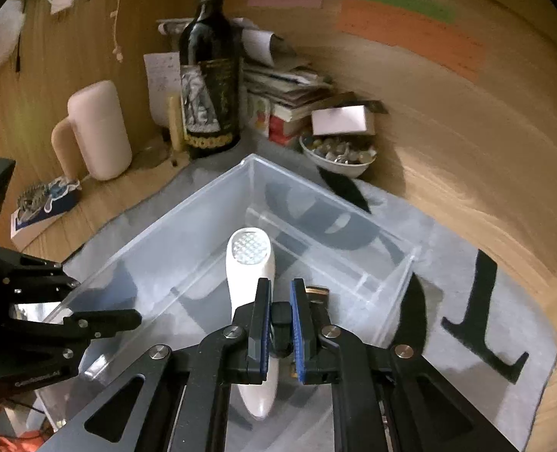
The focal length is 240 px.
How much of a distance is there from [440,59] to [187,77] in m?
0.311

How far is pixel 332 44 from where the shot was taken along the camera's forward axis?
0.268 metres

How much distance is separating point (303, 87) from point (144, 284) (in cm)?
26.5

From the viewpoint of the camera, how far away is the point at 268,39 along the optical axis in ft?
0.683

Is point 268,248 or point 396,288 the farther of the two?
point 268,248

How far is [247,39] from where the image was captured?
218 millimetres

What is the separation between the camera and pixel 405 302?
0.659 feet

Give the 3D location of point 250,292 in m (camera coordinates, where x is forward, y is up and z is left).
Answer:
(0.165, -0.048, 0.020)

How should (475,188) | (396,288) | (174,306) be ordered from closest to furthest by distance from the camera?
(396,288) < (174,306) < (475,188)

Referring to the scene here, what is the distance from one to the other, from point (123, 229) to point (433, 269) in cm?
36.1

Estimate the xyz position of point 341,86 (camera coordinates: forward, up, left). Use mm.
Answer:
(306, 212, -95)

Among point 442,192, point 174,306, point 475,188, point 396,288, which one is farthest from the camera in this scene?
point 442,192

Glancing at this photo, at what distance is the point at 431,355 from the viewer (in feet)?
0.535

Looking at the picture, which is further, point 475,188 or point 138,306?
point 475,188

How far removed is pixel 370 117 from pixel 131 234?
0.332m

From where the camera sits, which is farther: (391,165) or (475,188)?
(391,165)

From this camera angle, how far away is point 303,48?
298 millimetres

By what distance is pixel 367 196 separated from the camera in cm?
28.6

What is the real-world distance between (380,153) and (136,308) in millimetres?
370

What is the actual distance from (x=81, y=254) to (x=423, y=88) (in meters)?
0.474

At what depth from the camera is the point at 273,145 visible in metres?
0.302

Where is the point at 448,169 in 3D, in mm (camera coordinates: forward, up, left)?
(270, 82, -244)

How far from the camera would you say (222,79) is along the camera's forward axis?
0.220 meters
